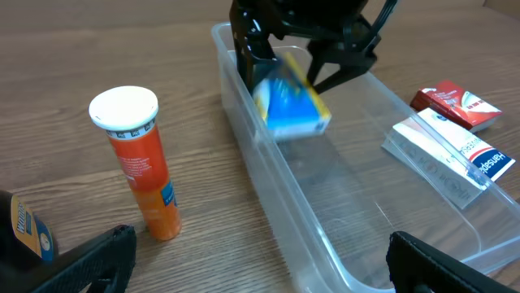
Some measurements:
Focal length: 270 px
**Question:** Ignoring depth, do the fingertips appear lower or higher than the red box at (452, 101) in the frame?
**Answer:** lower

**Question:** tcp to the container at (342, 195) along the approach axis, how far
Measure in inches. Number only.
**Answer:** 6.0

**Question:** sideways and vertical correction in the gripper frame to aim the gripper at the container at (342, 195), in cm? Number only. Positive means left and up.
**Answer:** -8.5, -9.3

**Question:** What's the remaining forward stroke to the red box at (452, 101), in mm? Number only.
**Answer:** 285

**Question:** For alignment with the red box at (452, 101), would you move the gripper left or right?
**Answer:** right

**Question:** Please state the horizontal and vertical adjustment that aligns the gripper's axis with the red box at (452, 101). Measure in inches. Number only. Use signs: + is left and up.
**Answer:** -10.5, -1.2

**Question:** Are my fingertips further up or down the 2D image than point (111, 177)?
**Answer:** down

